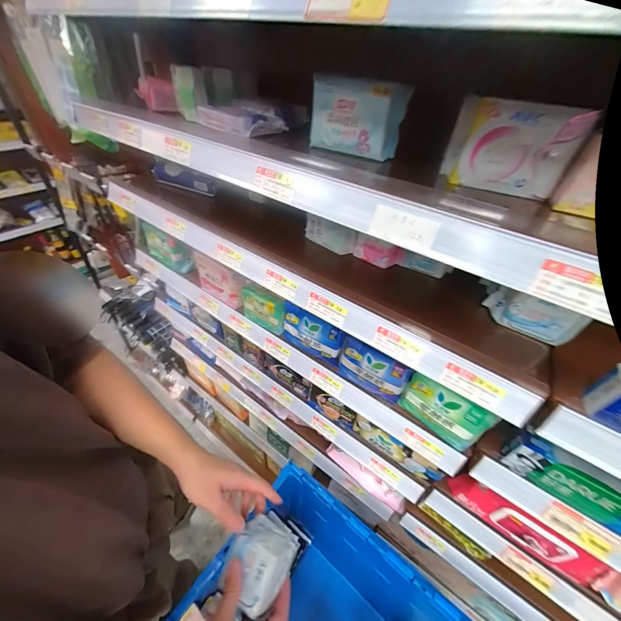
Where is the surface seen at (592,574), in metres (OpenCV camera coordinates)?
(0.417, 0.390, 0.398)

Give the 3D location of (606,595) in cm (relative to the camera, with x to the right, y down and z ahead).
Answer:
(44.5, 42.8, 40.4)

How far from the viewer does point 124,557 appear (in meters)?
0.329

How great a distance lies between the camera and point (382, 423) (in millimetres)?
466

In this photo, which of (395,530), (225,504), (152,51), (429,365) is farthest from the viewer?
(395,530)

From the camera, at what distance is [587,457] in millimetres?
276

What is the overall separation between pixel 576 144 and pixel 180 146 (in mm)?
481

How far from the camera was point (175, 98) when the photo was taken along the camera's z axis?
0.497m

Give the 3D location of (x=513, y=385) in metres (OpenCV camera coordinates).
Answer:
(0.223, 0.082, 0.296)

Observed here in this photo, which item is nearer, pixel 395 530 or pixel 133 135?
pixel 133 135

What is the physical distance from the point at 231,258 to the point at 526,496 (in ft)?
1.854

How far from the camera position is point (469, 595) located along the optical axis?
71.1 centimetres

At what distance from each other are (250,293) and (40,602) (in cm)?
43.0

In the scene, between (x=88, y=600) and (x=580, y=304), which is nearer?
(x=580, y=304)

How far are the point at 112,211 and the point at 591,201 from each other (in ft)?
4.978

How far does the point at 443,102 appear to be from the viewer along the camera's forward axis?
0.333 m

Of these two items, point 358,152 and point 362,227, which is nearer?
point 362,227

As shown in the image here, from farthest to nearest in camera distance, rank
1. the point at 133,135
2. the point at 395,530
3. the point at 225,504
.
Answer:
1. the point at 395,530
2. the point at 133,135
3. the point at 225,504

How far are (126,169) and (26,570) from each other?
118.6 cm

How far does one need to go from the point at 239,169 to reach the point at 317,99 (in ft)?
0.466

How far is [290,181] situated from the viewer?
0.311 meters

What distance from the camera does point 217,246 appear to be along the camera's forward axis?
1.590ft

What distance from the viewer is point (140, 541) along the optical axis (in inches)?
14.12
